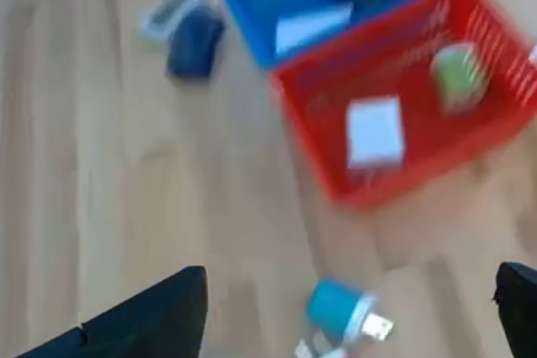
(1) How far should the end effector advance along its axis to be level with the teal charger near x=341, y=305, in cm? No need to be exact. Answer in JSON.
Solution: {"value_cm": 15}
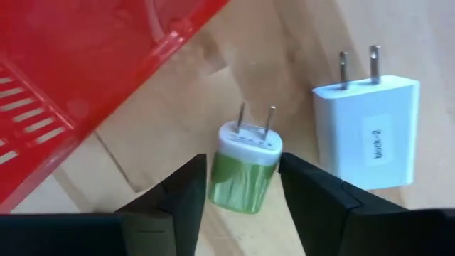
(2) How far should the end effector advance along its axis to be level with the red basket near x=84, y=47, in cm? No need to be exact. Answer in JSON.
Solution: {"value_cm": 3}
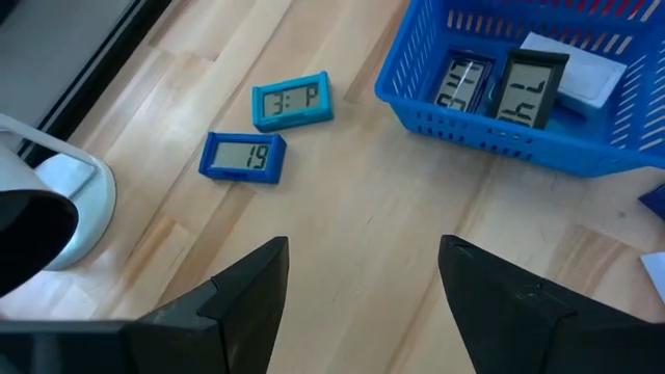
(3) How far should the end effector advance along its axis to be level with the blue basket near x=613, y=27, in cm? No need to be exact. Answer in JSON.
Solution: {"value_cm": 14}
